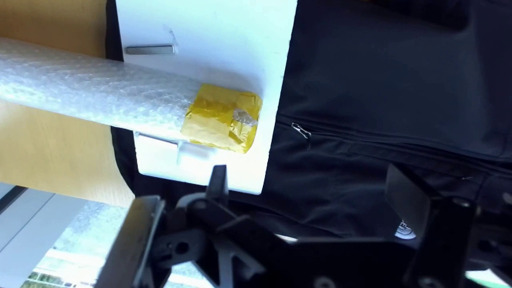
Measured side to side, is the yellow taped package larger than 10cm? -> nope
